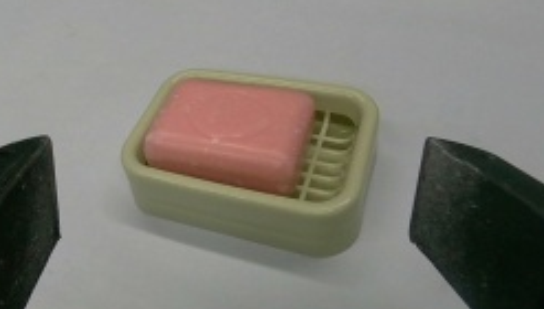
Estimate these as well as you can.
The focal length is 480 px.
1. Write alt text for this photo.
A bar of soap rests in a slatted dish on a plain surface, between two dark gripper fingers.
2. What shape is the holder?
It is a rectangle with rounded corners.
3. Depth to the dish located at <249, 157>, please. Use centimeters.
22.1cm
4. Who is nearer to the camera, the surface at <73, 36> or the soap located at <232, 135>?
the soap located at <232, 135>
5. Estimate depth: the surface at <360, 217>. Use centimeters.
23.1cm
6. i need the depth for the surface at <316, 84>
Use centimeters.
26.3cm
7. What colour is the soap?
The soap is pink.
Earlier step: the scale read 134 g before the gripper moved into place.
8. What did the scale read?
The scale read 134 g.
